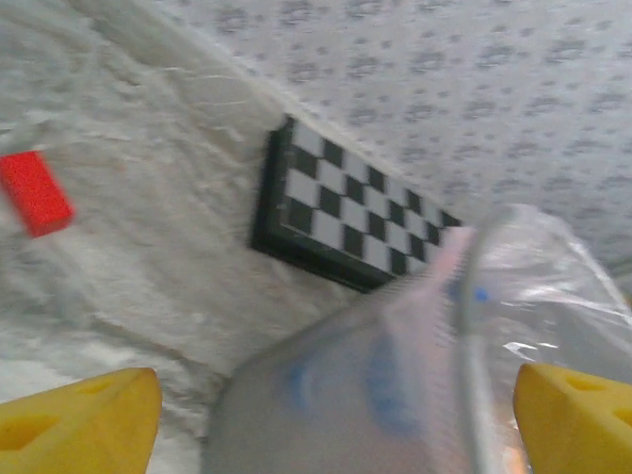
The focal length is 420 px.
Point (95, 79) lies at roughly 43 cm from the camera.
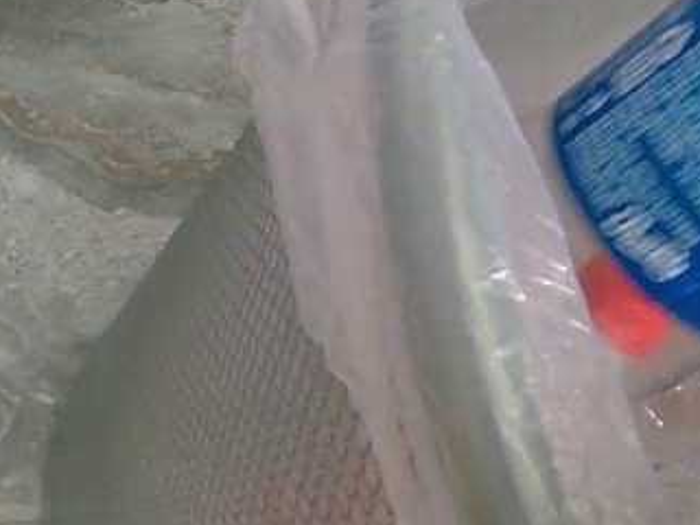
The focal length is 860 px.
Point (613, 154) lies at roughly 15 cm from the camera.
